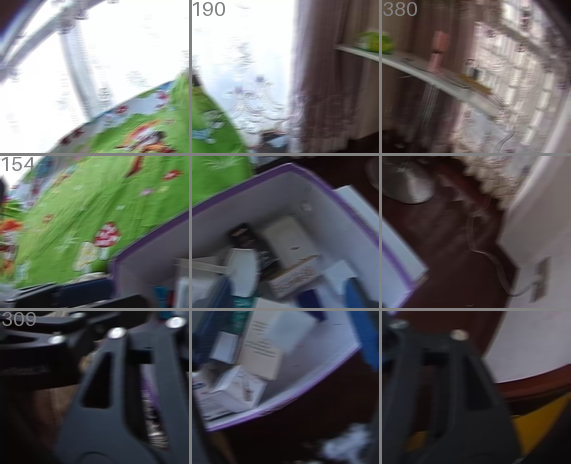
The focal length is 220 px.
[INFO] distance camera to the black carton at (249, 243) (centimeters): 32.4
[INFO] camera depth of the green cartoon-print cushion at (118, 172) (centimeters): 35.2
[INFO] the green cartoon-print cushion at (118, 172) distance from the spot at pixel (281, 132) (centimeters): 96.7
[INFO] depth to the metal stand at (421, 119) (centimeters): 84.4
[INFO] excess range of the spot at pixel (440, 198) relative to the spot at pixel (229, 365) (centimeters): 91.4
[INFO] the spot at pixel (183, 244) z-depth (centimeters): 29.5
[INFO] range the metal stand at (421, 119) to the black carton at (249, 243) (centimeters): 102.2
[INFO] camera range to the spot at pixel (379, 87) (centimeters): 105.2
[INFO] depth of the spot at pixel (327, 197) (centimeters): 29.3
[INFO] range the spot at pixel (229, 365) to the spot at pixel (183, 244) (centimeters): 18.1
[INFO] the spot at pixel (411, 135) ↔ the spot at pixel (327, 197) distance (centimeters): 136.3
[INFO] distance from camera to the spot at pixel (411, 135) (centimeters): 125.7
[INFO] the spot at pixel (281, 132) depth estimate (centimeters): 117.3
